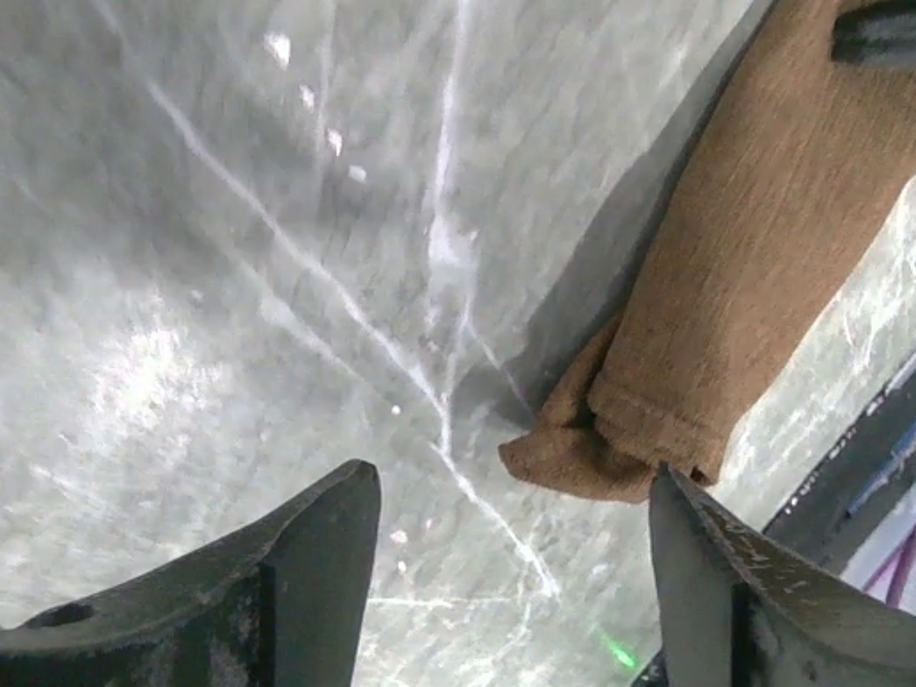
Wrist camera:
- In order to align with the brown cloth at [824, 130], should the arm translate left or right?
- Going by the photo, right.
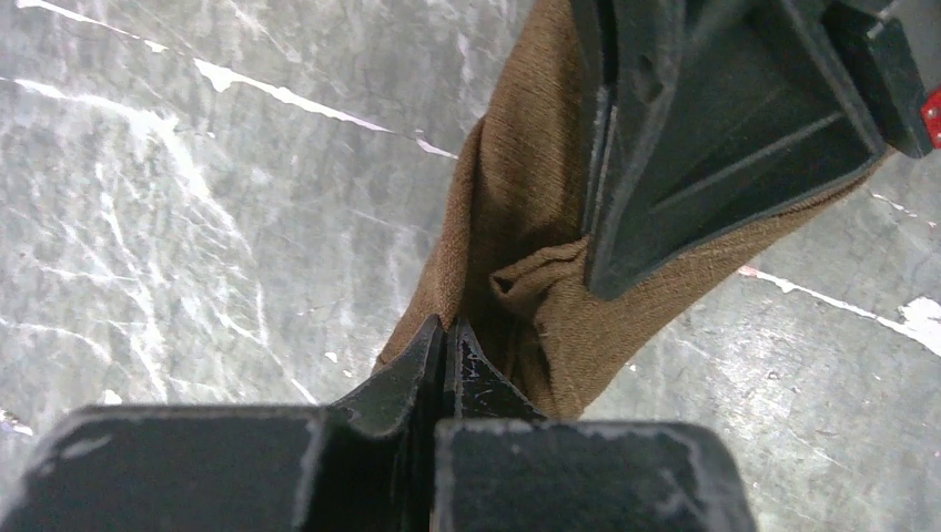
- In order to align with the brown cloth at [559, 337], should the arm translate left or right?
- Going by the photo, right.
